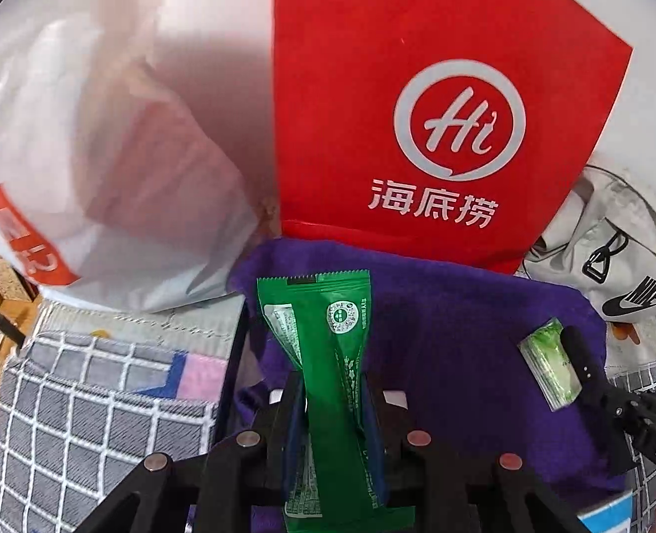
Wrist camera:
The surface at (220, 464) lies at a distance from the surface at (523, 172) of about 231 millimetres.
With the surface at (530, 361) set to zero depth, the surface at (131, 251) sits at -63 millimetres.
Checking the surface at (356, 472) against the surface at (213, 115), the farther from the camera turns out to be the surface at (213, 115).
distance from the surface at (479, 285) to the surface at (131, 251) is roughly 267 millimetres
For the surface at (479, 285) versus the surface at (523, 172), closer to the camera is the surface at (523, 172).
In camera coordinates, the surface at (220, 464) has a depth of 58 millimetres.
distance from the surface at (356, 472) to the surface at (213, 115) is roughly 304 millimetres
